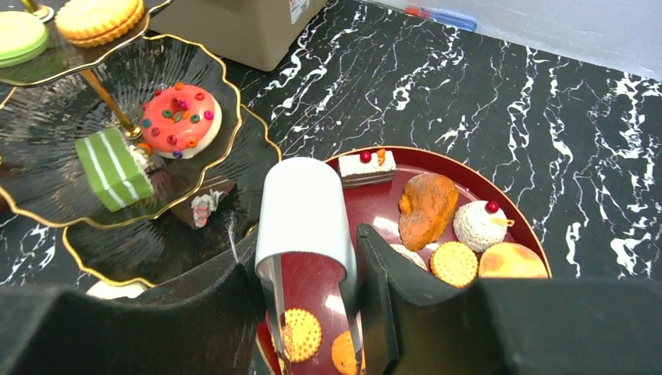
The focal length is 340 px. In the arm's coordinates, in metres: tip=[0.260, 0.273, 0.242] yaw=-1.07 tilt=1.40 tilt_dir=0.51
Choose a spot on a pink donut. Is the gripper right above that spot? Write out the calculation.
Pink donut: at (181, 119)
Going straight down, the gripper lands at: (313, 231)
Offset right in the picture ≈ -0.118 m
Offset up in the picture ≈ 0.132 m
Picture right, in the arm's axes = (cos(yaw), sin(yaw)) = (cos(-1.07), sin(-1.07)) = (0.480, -0.877)
Picture up, in the arm's axes = (-sin(yaw), cos(yaw)) = (0.877, 0.480)
Move = offset right × picture right + offset up × picture up = -0.118 × (0.480, -0.877) + 0.132 × (0.877, 0.480) = (0.059, 0.167) m
Goal = tip + move = (0.260, 0.273) + (0.059, 0.167) = (0.319, 0.440) m
Distance to move = √(0.059² + 0.167²) = 0.177 m
Lined up (within 0.02 m)? 0.177 ≥ 0.02, so no
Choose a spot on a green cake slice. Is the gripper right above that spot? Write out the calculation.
Green cake slice: at (113, 167)
Going straight down, the gripper lands at: (313, 231)
Offset right in the picture ≈ -0.161 m
Offset up in the picture ≈ 0.086 m
Picture right, in the arm's axes = (cos(yaw), sin(yaw)) = (cos(-1.07), sin(-1.07)) = (0.480, -0.877)
Picture up, in the arm's axes = (-sin(yaw), cos(yaw)) = (0.877, 0.480)
Move = offset right × picture right + offset up × picture up = -0.161 × (0.480, -0.877) + 0.086 × (0.877, 0.480) = (-0.002, 0.182) m
Goal = tip + move = (0.260, 0.273) + (-0.002, 0.182) = (0.258, 0.455) m
Distance to move = √((-0.002)² + 0.182²) = 0.182 m
Lined up (within 0.02 m)? 0.182 ≥ 0.02, so no
